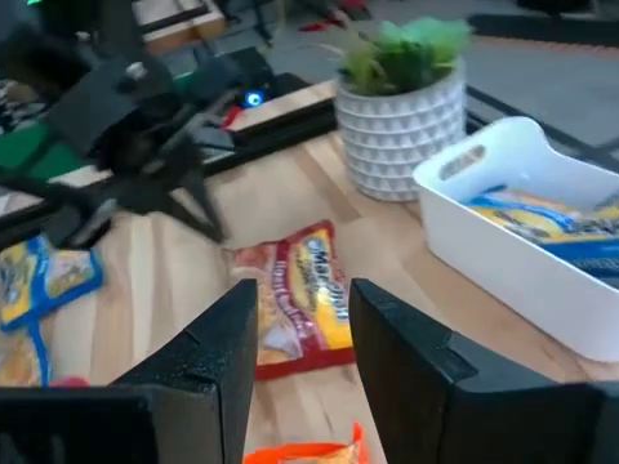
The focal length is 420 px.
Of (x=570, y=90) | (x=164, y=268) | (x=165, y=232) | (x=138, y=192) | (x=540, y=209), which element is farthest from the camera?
(x=570, y=90)

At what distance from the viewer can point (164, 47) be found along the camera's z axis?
1489 mm

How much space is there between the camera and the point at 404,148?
0.425 meters

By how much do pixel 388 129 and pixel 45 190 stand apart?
45.2cm

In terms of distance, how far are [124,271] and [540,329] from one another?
41.7 cm

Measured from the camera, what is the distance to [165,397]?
38 millimetres

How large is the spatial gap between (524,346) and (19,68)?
0.394 m

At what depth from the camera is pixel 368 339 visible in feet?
0.299

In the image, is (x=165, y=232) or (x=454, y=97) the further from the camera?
(x=165, y=232)

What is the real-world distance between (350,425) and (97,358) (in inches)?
9.60

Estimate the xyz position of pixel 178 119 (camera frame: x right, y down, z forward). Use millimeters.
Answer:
(-95, -82, 296)

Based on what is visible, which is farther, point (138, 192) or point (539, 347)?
point (539, 347)

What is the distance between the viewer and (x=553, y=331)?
317 mm

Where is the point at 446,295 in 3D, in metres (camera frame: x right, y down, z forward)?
(0.116, 0.054, 0.369)

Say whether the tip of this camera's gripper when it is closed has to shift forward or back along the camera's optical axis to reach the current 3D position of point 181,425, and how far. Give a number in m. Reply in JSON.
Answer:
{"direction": "back", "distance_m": 0.067}

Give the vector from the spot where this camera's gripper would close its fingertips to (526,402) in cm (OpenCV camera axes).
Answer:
(2.2, 0.0, -6.4)

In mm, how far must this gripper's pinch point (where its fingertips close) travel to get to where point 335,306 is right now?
235

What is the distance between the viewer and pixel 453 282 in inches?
14.88

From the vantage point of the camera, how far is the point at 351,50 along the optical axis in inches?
16.24

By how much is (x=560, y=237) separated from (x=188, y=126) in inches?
10.65

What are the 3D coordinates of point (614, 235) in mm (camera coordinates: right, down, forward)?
(189, 2, 275)

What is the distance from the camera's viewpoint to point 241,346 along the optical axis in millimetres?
74

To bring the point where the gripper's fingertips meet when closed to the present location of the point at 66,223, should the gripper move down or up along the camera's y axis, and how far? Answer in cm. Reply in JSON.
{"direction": "up", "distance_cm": 2.4}

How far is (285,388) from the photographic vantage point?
32.7 centimetres

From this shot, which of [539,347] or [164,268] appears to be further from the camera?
[164,268]

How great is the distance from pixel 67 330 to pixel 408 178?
1.277ft

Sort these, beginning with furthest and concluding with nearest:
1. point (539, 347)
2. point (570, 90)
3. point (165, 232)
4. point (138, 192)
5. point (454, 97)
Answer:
1. point (570, 90)
2. point (165, 232)
3. point (454, 97)
4. point (539, 347)
5. point (138, 192)
